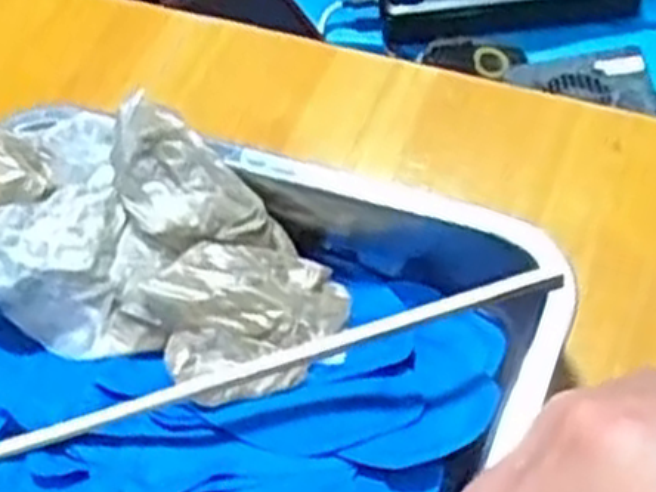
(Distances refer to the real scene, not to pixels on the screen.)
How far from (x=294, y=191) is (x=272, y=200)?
13mm

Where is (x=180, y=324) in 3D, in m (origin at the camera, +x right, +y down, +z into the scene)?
(-0.058, 0.031, 0.429)

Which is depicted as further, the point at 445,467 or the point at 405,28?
the point at 405,28

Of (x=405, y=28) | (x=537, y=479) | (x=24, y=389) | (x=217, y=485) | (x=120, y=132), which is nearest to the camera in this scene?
(x=537, y=479)

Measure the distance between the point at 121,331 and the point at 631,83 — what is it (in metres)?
0.336

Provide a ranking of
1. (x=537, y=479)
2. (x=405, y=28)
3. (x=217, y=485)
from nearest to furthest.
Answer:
(x=537, y=479), (x=217, y=485), (x=405, y=28)

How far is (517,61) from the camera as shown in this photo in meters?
0.665

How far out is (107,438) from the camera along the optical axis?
0.393 m

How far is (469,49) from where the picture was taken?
67.6 centimetres

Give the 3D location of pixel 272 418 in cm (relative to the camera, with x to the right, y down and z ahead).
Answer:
(-2.1, 6.4, 40.4)

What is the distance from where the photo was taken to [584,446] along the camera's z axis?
0.211 meters

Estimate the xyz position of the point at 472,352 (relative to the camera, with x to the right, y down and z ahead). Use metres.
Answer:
(0.056, 0.042, 0.426)

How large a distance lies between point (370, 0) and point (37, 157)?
1.061ft

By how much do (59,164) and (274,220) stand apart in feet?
0.317

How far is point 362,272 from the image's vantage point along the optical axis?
0.458m

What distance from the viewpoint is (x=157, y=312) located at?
432mm

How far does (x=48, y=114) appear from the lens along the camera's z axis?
1.612 ft

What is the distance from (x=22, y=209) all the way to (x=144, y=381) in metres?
0.096

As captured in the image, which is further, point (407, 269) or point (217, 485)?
point (407, 269)

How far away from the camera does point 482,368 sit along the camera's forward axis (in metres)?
0.419

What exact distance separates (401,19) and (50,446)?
0.426 m

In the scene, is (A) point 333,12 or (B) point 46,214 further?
(A) point 333,12

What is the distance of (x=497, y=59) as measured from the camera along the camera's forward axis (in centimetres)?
66.7
